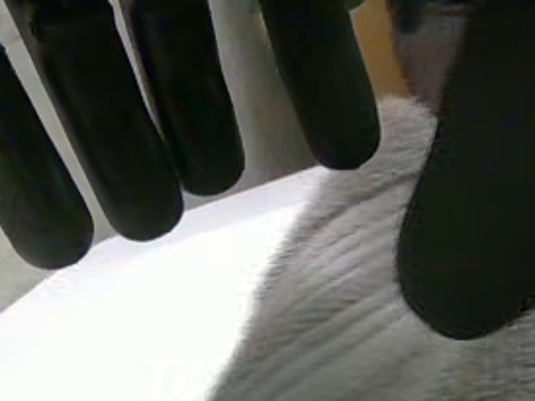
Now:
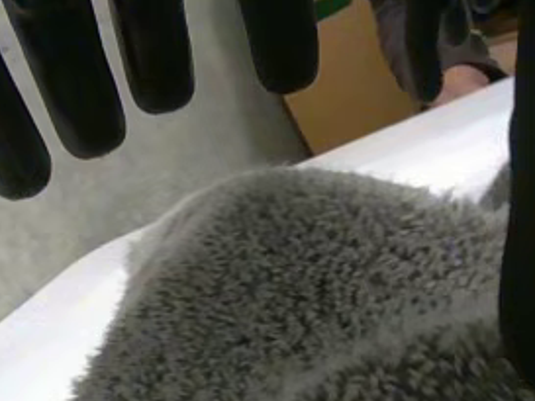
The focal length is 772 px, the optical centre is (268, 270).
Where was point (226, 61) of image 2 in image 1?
[235, 54]
